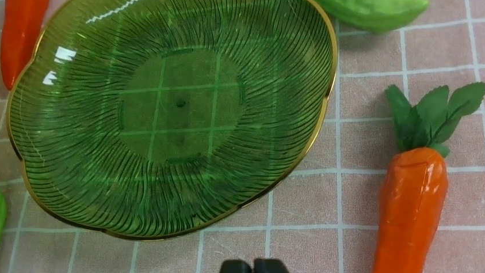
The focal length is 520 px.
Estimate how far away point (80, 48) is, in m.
0.44
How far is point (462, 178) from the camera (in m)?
0.34
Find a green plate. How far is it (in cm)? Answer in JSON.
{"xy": [166, 112], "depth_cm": 41.9}
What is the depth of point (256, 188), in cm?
35.6
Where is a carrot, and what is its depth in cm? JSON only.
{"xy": [414, 189], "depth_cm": 31.2}
